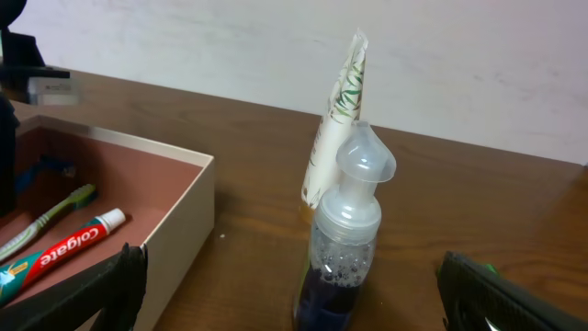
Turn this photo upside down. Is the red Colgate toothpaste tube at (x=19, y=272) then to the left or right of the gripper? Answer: right
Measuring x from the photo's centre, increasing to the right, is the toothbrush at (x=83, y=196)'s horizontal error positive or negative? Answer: negative
